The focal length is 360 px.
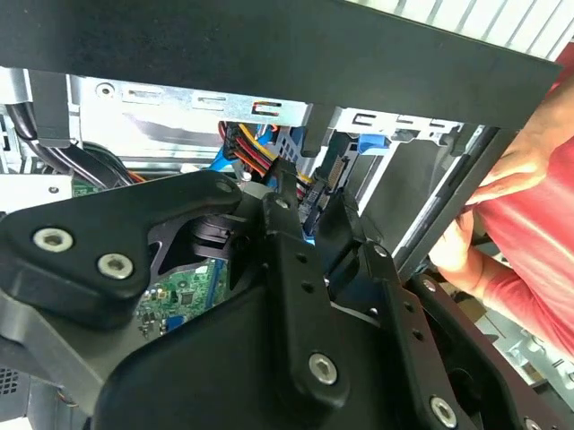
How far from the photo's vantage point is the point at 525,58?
162 mm

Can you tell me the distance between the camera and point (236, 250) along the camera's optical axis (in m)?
0.116

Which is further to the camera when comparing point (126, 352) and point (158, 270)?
point (158, 270)

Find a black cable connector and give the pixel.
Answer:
(333, 170)

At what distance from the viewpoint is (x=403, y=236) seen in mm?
243

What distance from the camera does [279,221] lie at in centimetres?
11.2

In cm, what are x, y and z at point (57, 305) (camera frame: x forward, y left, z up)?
(6.4, 4.1, -1.7)

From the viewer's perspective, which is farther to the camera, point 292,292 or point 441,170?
point 441,170

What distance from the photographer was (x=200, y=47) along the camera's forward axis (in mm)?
108

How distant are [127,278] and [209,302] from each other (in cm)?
40.9

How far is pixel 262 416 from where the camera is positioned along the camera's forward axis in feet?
0.198

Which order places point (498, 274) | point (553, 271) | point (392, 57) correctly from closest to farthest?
point (392, 57)
point (553, 271)
point (498, 274)

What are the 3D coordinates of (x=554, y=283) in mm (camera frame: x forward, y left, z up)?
(632, -485, -128)

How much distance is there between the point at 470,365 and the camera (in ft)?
0.317

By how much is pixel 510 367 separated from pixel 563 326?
73.2 centimetres

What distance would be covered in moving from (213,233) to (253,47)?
62 mm

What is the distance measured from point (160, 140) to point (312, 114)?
20.7cm

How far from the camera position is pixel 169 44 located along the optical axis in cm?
10.5
